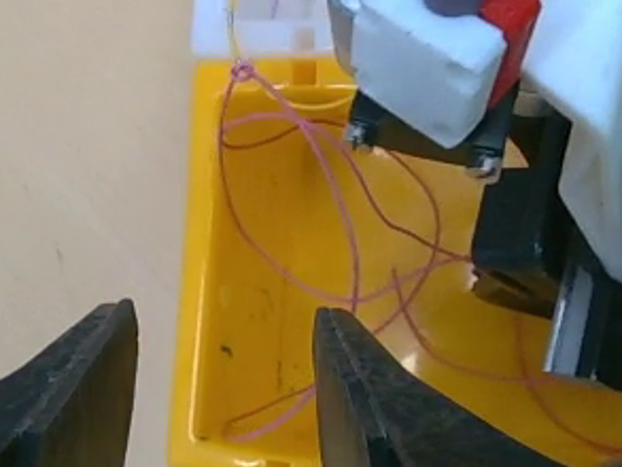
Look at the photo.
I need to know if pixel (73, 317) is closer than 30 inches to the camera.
yes
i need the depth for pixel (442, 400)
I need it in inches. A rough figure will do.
4
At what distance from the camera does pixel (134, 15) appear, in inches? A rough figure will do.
13
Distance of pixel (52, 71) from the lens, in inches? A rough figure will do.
14
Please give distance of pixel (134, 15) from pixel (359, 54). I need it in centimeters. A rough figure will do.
24
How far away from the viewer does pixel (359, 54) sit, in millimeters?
118
